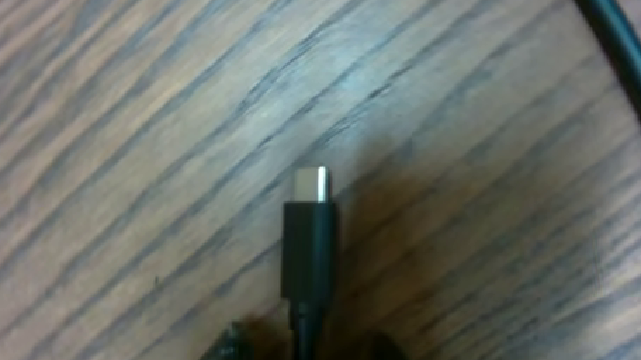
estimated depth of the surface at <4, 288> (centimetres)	10.9
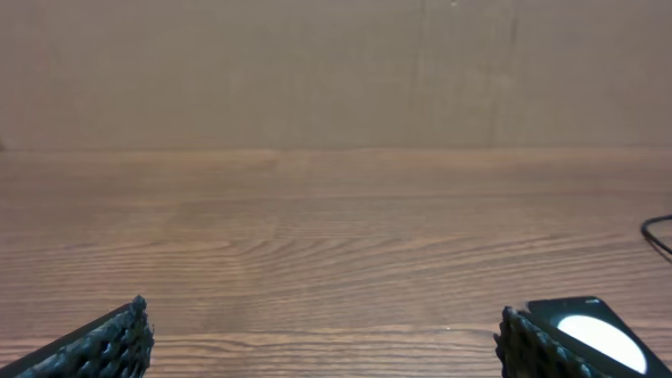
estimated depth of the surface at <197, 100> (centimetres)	57.4
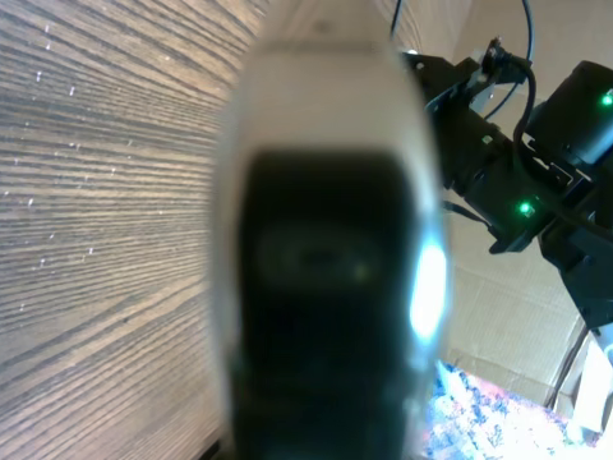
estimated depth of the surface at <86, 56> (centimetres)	15.3
